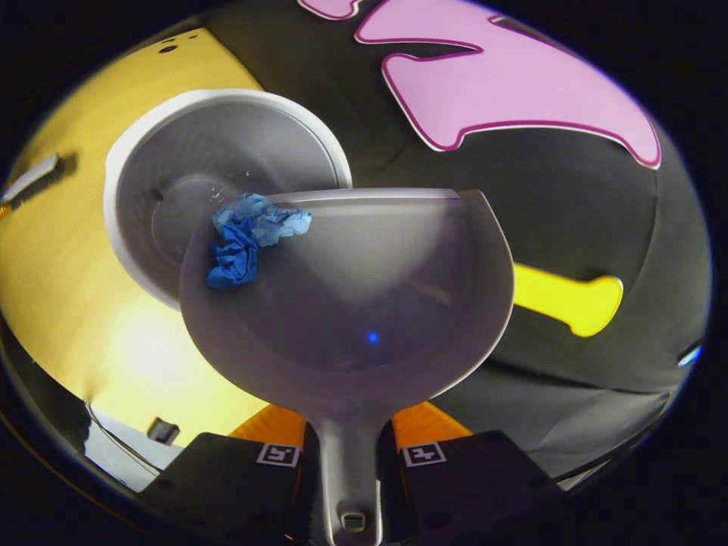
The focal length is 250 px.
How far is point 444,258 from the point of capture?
17.0 cm

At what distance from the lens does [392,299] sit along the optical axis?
16.3 cm

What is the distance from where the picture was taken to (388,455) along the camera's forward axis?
0.222 feet

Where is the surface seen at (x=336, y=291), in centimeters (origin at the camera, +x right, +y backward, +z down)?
(-1.9, -16.4, 1.4)

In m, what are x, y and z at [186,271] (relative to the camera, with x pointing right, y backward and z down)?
(-0.110, -0.122, -0.002)

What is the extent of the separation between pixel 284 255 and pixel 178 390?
416 millimetres

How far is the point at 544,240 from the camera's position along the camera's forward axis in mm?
243

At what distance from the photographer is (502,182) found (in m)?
0.225

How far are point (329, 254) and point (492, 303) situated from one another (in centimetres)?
11.6

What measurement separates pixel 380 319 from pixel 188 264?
134 millimetres

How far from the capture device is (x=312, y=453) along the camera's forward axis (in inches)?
2.61

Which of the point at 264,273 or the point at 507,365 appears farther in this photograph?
the point at 507,365

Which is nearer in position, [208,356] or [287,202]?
[208,356]

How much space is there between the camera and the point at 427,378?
0.400ft

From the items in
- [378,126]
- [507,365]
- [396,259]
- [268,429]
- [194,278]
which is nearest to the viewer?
[268,429]

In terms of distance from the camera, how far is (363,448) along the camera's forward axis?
76 millimetres

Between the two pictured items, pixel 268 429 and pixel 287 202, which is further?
pixel 287 202

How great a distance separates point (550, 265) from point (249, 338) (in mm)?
355

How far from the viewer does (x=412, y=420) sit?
91 millimetres

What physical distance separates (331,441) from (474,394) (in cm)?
75.8

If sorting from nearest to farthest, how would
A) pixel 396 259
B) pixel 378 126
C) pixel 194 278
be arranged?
pixel 194 278, pixel 396 259, pixel 378 126

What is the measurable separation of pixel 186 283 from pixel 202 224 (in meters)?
0.055

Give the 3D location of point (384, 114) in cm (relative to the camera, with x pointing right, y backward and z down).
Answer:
(2.9, -23.8, -22.0)
